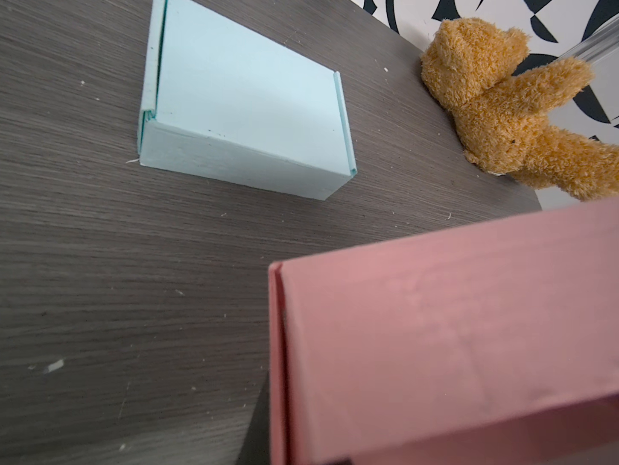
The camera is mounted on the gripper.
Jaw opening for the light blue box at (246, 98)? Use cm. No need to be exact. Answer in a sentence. That'd be about 11 centimeters.
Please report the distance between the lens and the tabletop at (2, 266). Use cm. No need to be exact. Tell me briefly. Approximately 13 centimeters.
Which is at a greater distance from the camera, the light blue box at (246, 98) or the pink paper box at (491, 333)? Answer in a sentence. It would be the light blue box.
